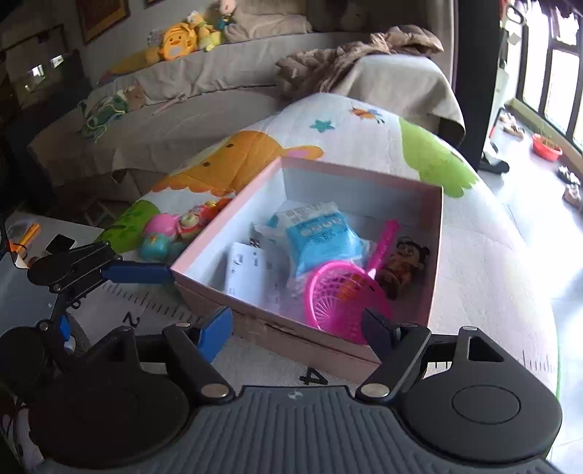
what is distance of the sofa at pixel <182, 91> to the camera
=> 53.7 inches.
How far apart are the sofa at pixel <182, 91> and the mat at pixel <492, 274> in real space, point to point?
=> 68.2 inches.
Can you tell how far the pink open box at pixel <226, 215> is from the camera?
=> 9.9 inches.
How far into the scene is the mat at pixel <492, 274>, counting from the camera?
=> 9.6 inches.
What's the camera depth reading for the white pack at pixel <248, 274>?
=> 9.5 inches.
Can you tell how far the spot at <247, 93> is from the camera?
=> 43.2 inches.
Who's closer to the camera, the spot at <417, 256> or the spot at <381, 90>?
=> The spot at <417, 256>.
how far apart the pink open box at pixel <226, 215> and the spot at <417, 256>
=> 7.3 inches.
